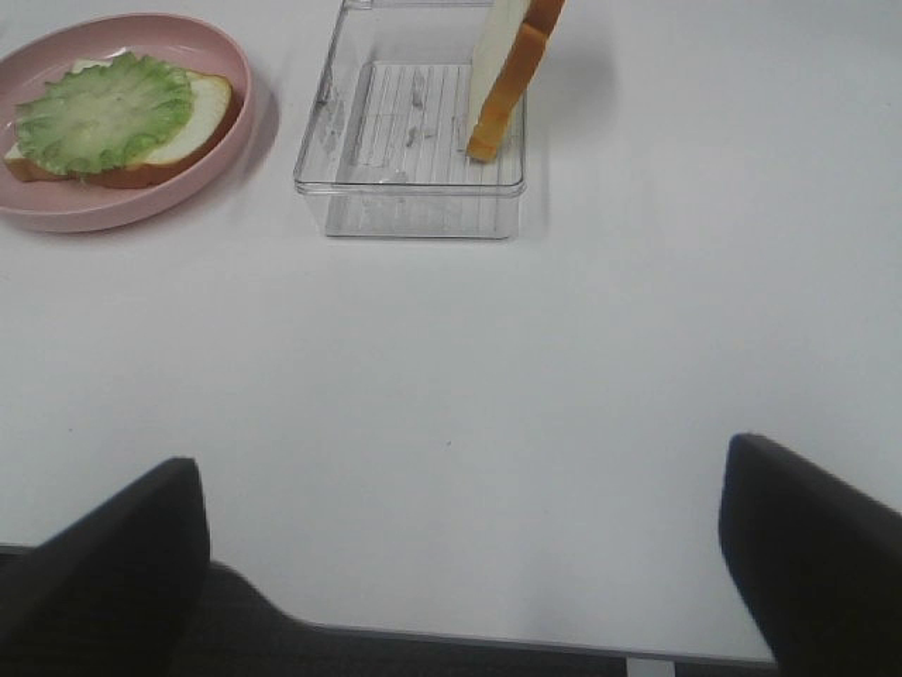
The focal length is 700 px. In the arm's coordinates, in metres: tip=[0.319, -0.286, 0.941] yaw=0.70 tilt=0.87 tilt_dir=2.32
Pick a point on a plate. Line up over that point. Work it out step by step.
Plate: at (213, 168)
Where the gripper would land: (467, 620)
Offset right in the image ≈ -0.155 m
Offset up in the image ≈ 0.266 m
Image right, in the arm's axes = (cos(yaw), sin(yaw)) = (cos(0.70), sin(0.70)) = (0.765, 0.644)
Image up, in the arm's axes = (-sin(yaw), cos(yaw)) = (-0.644, 0.765)
Move = offset right × image right + offset up × image up = -0.155 × (0.765, 0.644) + 0.266 × (-0.644, 0.765) = (-0.290, 0.104) m
New position = tip + move = (0.319, -0.286) + (-0.290, 0.104) = (0.029, -0.182) m
Distance to move = √((-0.290)² + 0.104²) = 0.308 m
Lined up before the move (within 0.02 m)? 0.308 ≥ 0.02, so no
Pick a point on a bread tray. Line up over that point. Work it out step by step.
Bread tray: at (408, 196)
Where the gripper would land: (467, 620)
Offset right in the image ≈ -0.029 m
Offset up in the image ≈ 0.217 m
Image right, in the arm's axes = (cos(yaw), sin(yaw)) = (cos(0.70), sin(0.70)) = (0.765, 0.644)
Image up, in the arm's axes = (-sin(yaw), cos(yaw)) = (-0.644, 0.765)
Move = offset right × image right + offset up × image up = -0.029 × (0.765, 0.644) + 0.217 × (-0.644, 0.765) = (-0.162, 0.147) m
New position = tip + move = (0.319, -0.286) + (-0.162, 0.147) = (0.157, -0.139) m
Distance to move = √((-0.162)² + 0.147²) = 0.219 m
Lined up before the move (within 0.02 m)? 0.219 ≥ 0.02, so no
